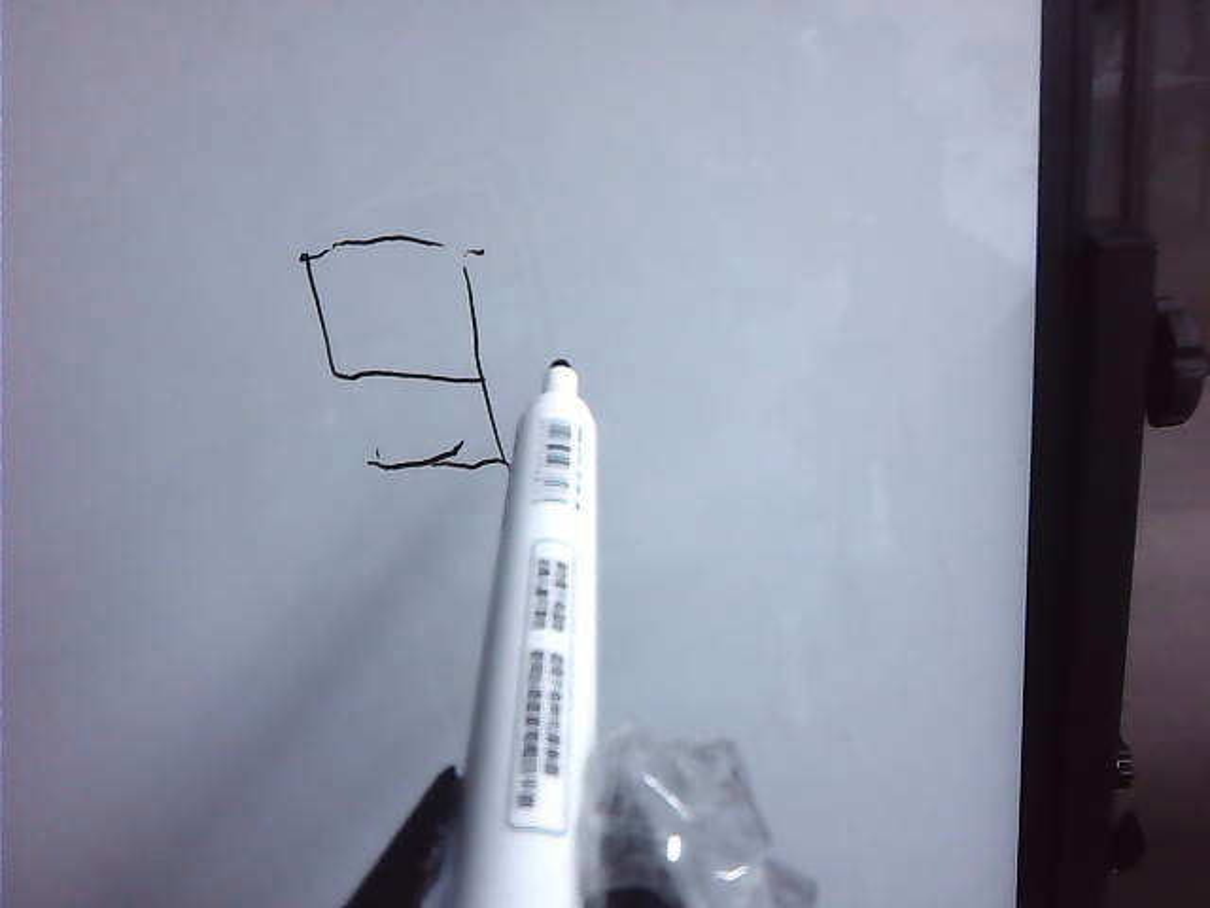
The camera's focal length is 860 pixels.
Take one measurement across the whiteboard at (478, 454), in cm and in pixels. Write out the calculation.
Physical size ≈ 46.9 cm
Edge pixels: (14, 454), (1027, 454)
Apparent size = 1027 − 14 = 1013 px
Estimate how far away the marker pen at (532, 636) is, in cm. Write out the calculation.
Physical size ≈ 1.4 cm
Edge pixels: (485, 632), (596, 643)
Apparent size = √((596 − 485)² + (643 − 632)²) = 112 px
Distance = focal length × physical size ÷ apparent size = 860 × 1.4 ÷ 112 = 10.8 cm
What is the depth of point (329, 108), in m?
0.331
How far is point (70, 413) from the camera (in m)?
0.406
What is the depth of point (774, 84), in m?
0.308
